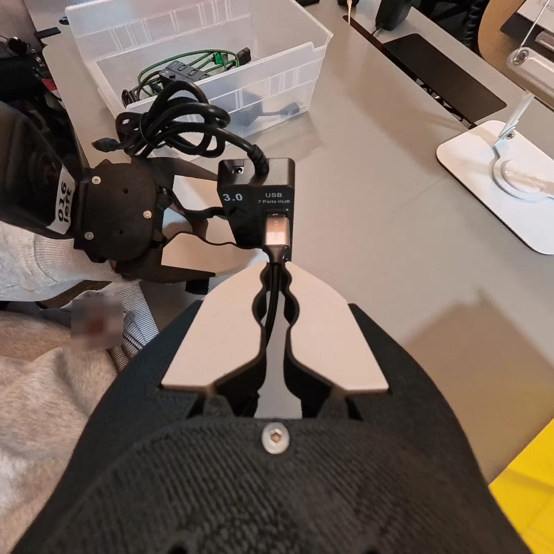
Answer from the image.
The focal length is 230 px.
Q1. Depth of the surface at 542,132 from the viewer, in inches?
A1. Approximately 15.9 in.

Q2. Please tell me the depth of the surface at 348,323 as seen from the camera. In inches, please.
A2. Approximately 3.4 in.

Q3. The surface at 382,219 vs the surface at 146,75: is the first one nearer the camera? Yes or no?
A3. Yes.

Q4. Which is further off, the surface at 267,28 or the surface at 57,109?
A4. The surface at 57,109.

